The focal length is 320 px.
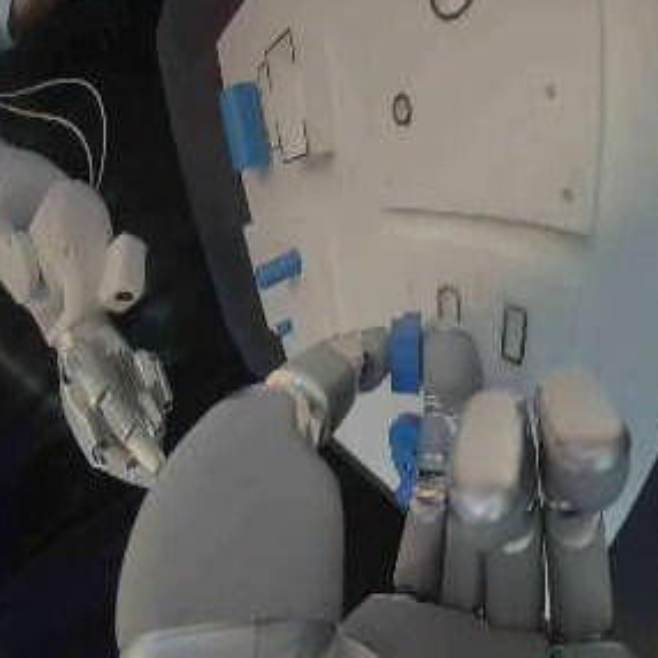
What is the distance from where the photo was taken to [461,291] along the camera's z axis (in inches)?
5.69

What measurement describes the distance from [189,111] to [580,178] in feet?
1.67

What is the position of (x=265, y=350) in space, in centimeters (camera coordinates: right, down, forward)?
(-9.4, 2.4, 46.8)

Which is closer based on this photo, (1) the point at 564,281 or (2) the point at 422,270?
(1) the point at 564,281

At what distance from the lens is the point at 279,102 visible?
20.2cm

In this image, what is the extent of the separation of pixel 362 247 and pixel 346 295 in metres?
0.04

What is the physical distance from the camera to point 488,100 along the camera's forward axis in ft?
0.33

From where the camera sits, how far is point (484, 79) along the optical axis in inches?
3.93

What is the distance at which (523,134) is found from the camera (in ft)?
0.31

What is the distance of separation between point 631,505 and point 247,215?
0.39 meters

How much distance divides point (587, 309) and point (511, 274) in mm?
34

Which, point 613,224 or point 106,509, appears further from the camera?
point 106,509

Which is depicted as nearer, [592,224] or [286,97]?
[592,224]

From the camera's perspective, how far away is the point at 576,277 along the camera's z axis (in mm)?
96

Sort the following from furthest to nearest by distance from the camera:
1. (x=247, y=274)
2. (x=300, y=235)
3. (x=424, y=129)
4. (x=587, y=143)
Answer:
(x=247, y=274) → (x=300, y=235) → (x=424, y=129) → (x=587, y=143)

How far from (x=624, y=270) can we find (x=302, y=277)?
23.4 cm

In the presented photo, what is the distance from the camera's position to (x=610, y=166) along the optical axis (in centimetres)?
7.4

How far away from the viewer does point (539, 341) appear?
11.5cm

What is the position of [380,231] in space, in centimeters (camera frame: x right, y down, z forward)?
(2.9, -4.6, 18.1)

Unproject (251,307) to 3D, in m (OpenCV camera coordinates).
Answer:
(-0.111, -0.027, 0.454)

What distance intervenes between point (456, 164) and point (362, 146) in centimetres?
6.4

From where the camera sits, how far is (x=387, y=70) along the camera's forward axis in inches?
5.33

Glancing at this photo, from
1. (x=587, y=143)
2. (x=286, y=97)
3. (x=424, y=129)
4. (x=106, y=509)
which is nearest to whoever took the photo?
(x=587, y=143)
